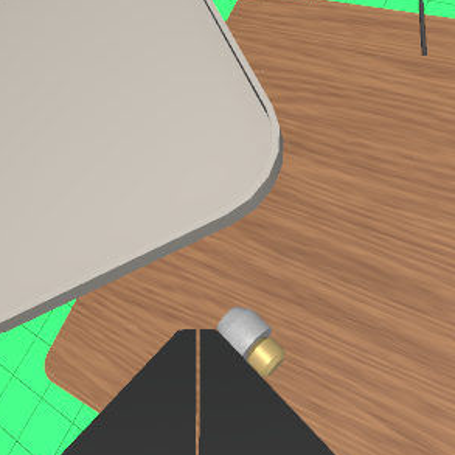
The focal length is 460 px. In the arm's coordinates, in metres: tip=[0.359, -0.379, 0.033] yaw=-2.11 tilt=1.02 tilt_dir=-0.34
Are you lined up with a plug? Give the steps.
Plug: pixel (252, 339)
Where the gripper would land if lowered straight down: (264, 359)
Error right in the image ~ -0.006 m
Error up in the image ~ 0.009 m
Image right, in the arm's axes = (cos(yaw), sin(yaw)) = (cos(-2.11), sin(-2.11)) = (-0.513, -0.858)
Image up, in the arm's axes = (-sin(yaw), cos(yaw)) = (0.858, -0.513)
Move = error right * image right + error up * image up = -0.006 * (-0.513, -0.858) + 0.009 * (0.858, -0.513) = (0.011, 0.001) m
New position = tip + move = (0.359, -0.379) + (0.011, 0.001) = (0.370, -0.378) m
Distance to move = sqrt(0.011**2 + 0.001**2) = 0.011 m
Lined up (within 0.02 m)? 0.011 < 0.02, so yes
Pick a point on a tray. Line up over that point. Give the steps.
Tray: pixel (75, 126)
Where the gripper would land if lowered straight down: (264, 359)
Error right in the image ~ -0.135 m
Error up in the image ~ 0.166 m
Image right, in the arm's axes = (cos(yaw), sin(yaw)) = (cos(-2.11), sin(-2.11)) = (-0.513, -0.858)
Image up, in the arm's axes = (-sin(yaw), cos(yaw)) = (0.858, -0.513)
Move = error right * image right + error up * image up = -0.135 * (-0.513, -0.858) + 0.166 * (0.858, -0.513) = (0.212, 0.031) m
New position = tip + move = (0.359, -0.379) + (0.212, 0.031) = (0.571, -0.348) m
Distance to move = sqrt(0.212**2 + 0.031**2) = 0.214 m
Lined up before the move (within 0.02 m)? 0.214 >= 0.02, so no
